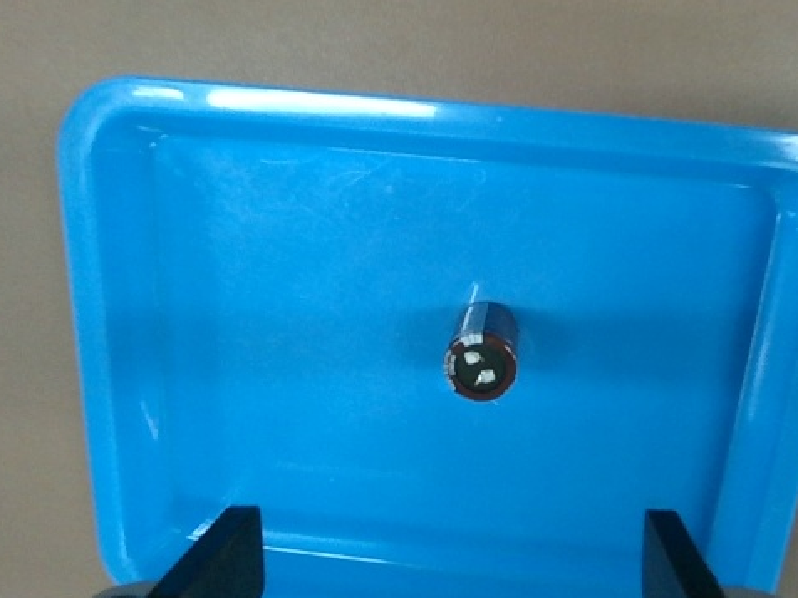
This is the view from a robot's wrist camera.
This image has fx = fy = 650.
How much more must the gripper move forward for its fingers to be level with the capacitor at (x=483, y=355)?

About 4.0 inches

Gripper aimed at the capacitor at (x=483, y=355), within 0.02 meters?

No

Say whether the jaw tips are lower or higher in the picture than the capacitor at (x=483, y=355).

Lower

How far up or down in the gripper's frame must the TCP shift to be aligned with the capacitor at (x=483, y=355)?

1.2 inches up

